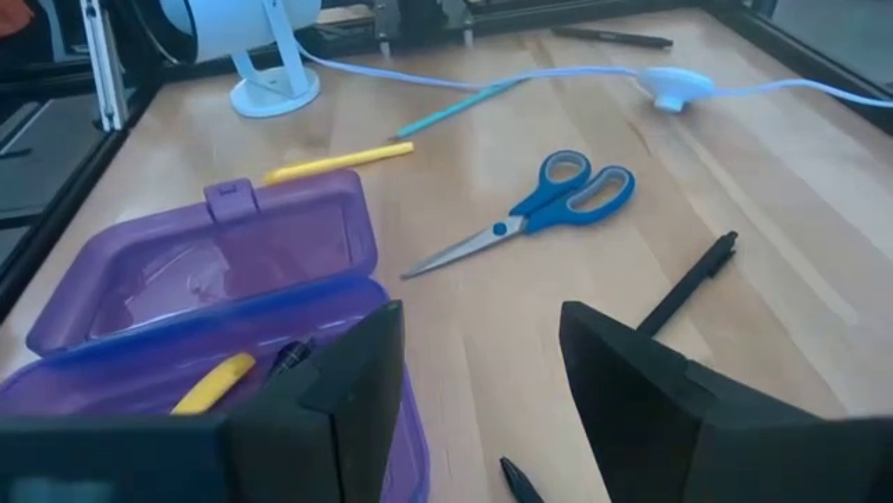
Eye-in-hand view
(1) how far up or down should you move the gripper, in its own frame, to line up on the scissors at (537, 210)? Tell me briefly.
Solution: Go 3.4 cm down.
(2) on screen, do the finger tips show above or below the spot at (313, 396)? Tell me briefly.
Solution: The finger tips appear above the spot at (313, 396) in the 2D image.
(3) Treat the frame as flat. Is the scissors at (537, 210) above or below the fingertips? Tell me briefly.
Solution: In the frame, the scissors at (537, 210) is above the fingertips.
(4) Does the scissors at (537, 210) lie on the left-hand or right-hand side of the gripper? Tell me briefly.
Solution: Right, no doubt.
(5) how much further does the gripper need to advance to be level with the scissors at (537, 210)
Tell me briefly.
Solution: Looks like 23.6 cm.
